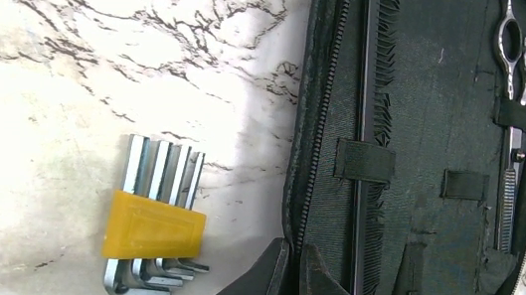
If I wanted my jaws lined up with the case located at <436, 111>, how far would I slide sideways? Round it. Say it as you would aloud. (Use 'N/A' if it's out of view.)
right seven centimetres
